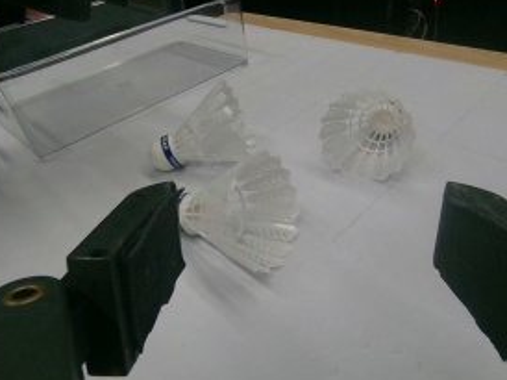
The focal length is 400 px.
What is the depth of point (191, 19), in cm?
39.6
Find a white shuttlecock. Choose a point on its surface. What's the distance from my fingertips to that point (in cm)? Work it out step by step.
Where the fingertips would meet: pixel (305, 211), depth ≈ 11.0 cm
White shuttlecock: pixel (241, 212), depth ≈ 24.9 cm
Ahead = object depth - fingertip depth = 24.9 - 11.0 = 13.9 cm
Right of the fingertips ≈ -2.9 cm
Down from the fingertips ≈ 0.5 cm
Straight-line distance = √(ahead² + right² + down²) = √(13.9² + (-2.9)² + 0.5²) = 14.2 cm
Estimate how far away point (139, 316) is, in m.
0.074
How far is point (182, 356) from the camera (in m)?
0.190
